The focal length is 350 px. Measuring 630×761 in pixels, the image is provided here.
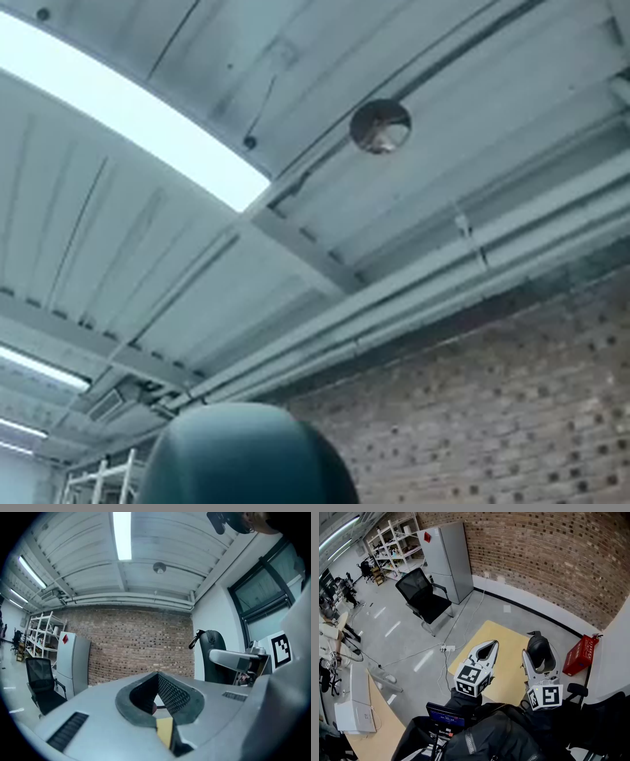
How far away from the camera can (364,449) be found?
1655mm

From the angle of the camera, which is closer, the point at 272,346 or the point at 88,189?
the point at 88,189

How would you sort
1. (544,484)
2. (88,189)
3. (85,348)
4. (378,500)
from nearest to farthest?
(544,484) < (378,500) < (88,189) < (85,348)

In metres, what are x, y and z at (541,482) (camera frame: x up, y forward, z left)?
(-0.797, 1.062, -0.929)

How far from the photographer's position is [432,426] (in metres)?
1.508

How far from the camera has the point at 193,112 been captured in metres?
1.447

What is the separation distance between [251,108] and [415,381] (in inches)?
58.72

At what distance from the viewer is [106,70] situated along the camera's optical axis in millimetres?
1006

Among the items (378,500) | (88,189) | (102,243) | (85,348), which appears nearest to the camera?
(378,500)

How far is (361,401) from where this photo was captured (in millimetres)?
1866

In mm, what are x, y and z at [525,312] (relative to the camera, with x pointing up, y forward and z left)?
(-226, 1577, -1004)

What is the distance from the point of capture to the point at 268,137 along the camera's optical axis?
5.098 ft

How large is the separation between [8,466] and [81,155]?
17.157 feet

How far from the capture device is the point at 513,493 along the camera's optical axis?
1.093 meters

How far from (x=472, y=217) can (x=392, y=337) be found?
783 millimetres

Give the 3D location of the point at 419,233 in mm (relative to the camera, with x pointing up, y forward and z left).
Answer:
(112, 1946, -561)

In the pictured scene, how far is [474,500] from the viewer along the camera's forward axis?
1.163 meters

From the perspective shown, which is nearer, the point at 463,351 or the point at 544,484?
the point at 544,484

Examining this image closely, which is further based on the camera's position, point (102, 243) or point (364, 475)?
point (102, 243)

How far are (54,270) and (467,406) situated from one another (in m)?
2.607

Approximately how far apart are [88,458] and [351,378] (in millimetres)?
3939

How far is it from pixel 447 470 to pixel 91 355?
8.686 ft

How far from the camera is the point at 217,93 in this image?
55.46 inches
